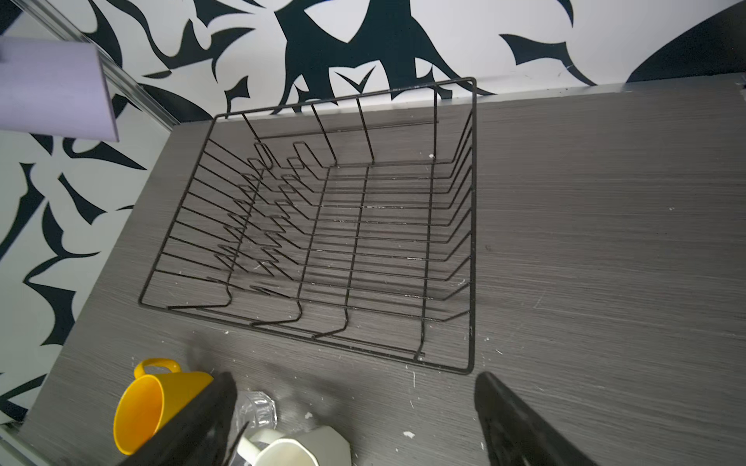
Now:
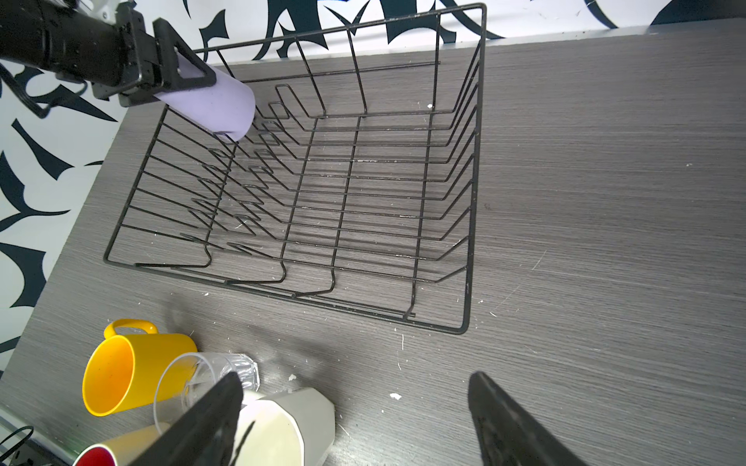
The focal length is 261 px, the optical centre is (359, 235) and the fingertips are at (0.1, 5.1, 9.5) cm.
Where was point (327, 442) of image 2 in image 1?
out of view
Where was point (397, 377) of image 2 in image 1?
[409, 415]
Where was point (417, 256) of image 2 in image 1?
[424, 296]
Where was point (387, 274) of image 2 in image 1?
[397, 313]
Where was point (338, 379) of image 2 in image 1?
[353, 417]
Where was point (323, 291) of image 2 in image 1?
[338, 330]
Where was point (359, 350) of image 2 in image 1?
[373, 388]
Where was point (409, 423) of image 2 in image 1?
[423, 462]
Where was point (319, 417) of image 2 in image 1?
[335, 455]
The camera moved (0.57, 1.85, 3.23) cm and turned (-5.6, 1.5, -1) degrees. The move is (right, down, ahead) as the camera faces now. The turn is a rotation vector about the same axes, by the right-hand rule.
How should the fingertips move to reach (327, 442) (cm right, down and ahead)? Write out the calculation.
Same point in image 1: out of view, so can't triangulate
Estimated depth ≈ 26.4 cm
Right of the camera ≈ -3.2 cm
Down from the camera ≈ 19.6 cm
From the fingertips = (right, down, depth) - fingertips = (-3.2, 19.6, 26.4) - (0.1, 5.1, 9.5) = (-3.3, 14.5, 16.9) cm
Between the fingers? no
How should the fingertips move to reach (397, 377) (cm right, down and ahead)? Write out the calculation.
Same point in image 1: (409, 415)
Lens distortion: small
With the camera's turn undone = (409, 415) rotated by (5.6, -1.5, 1) degrees = (396, 380)
Parallax in y = 380 - 377 = 3 px, too small to triangulate
Estimated depth ≈ 31.0 cm
Right of the camera ≈ 4.5 cm
Down from the camera ≈ 15.8 cm
From the fingertips = (right, down, depth) - fingertips = (4.5, 15.8, 31.0) - (0.1, 5.1, 9.5) = (4.4, 10.7, 21.5) cm
Between the fingers? no
